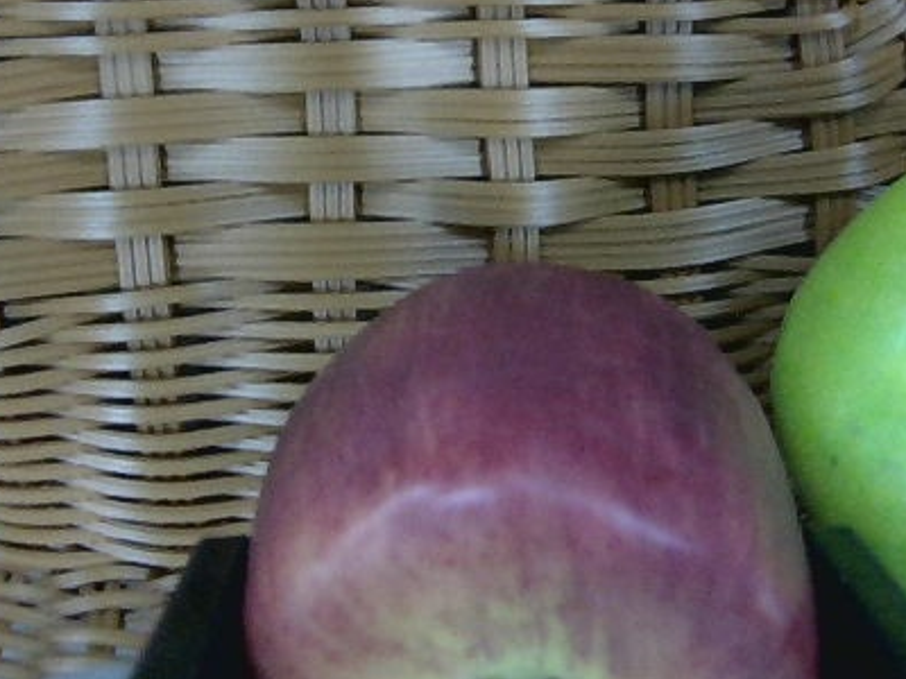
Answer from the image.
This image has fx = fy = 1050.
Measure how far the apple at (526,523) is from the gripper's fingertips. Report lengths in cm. 4.6 cm
